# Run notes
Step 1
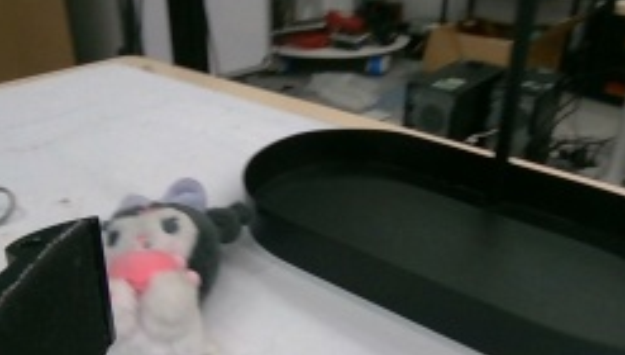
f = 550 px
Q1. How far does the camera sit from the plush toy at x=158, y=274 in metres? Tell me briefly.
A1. Maybe 0.226 m.

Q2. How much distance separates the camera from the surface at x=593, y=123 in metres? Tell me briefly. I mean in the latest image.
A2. Approximately 2.324 m.

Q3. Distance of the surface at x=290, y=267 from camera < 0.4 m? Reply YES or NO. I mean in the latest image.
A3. YES.

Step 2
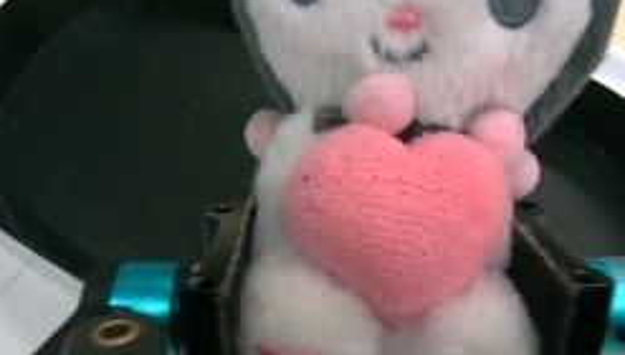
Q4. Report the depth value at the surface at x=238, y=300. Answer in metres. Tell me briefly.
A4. Approximately 0.072 m.

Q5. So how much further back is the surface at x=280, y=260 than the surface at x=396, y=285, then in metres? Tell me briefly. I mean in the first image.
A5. Approximately 0.050 m.

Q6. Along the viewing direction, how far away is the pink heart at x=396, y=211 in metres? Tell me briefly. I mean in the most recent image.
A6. Approximately 0.057 m.

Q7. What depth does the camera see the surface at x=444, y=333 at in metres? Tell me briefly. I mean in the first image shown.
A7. It's about 0.270 m away.

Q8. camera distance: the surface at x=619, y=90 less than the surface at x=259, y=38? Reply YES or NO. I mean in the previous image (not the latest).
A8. YES.

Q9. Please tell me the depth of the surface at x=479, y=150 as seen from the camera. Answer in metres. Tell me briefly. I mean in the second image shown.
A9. It's roughly 0.063 m from the lens.

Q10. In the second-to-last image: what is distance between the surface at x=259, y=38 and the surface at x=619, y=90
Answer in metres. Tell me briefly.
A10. Around 1.732 m, point to point.

